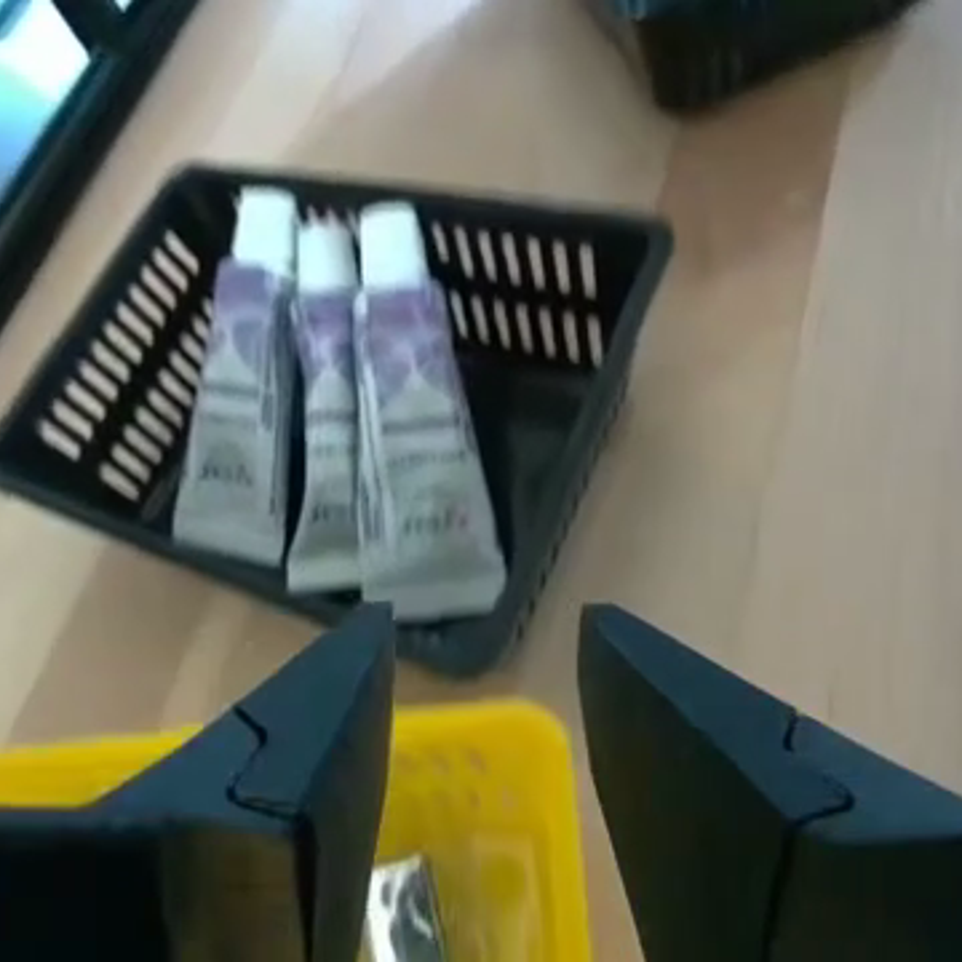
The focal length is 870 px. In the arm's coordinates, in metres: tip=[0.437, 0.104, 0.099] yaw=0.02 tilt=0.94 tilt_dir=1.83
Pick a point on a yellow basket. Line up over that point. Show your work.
Yellow basket: pixel (450, 800)
Spot straight below the gripper: (544, 734)
Offset right in the image ≈ -0.024 m
Offset up in the image ≈ -0.004 m
Image right, in the arm's axes = (cos(yaw), sin(yaw)) = (cos(0.02), sin(0.02)) = (1.000, 0.020)
Image up, in the arm's axes = (-sin(yaw), cos(yaw)) = (-0.020, 1.000)
Move = offset right × image right + offset up × image up = -0.024 × (1.000, 0.020) + (-0.004) × (-0.020, 1.000) = (-0.024, -0.004) m
New position = tip + move = (0.437, 0.104) + (-0.024, -0.004) = (0.413, 0.100) m
Length of the move = √((-0.024)² + (-0.004)²) = 0.024 m
Lined up before moving (within 0.02 m)? 0.024 ≥ 0.02, so no
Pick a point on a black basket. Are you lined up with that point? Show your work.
Black basket: pixel (86, 402)
Spot straight below the gripper: (544, 734)
Offset right in the image ≈ -0.125 m
Offset up in the image ≈ 0.110 m
Image right, in the arm's axes = (cos(yaw), sin(yaw)) = (cos(0.02), sin(0.02)) = (1.000, 0.020)
Image up, in the arm's axes = (-sin(yaw), cos(yaw)) = (-0.020, 1.000)
Move = offset right × image right + offset up × image up = -0.125 × (1.000, 0.020) + 0.110 × (-0.020, 1.000) = (-0.127, 0.107) m
New position = tip + move = (0.437, 0.104) + (-0.127, 0.107) = (0.310, 0.211) m
Length of the move = √((-0.127)² + 0.107²) = 0.166 m
Lined up (within 0.02 m)? 0.166 ≥ 0.02, so no
